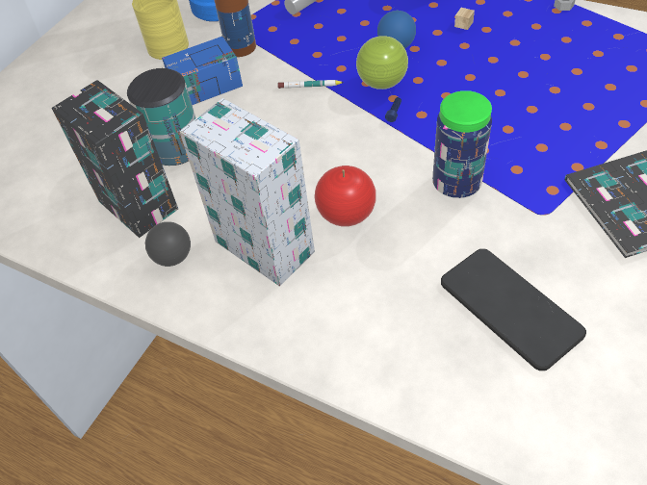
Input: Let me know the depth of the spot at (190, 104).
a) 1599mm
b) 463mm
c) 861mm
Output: c) 861mm
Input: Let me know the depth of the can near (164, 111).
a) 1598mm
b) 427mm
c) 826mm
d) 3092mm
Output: c) 826mm
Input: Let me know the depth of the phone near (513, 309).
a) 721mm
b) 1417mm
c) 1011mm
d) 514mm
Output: a) 721mm
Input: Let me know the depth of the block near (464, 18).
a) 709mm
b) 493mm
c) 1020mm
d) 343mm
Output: c) 1020mm
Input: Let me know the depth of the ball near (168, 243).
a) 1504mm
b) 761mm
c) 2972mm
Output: b) 761mm
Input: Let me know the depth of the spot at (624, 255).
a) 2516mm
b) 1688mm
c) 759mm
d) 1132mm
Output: c) 759mm
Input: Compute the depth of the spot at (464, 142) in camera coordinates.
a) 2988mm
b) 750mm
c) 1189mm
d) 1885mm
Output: b) 750mm
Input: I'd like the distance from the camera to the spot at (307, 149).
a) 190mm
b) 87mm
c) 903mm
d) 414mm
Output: c) 903mm
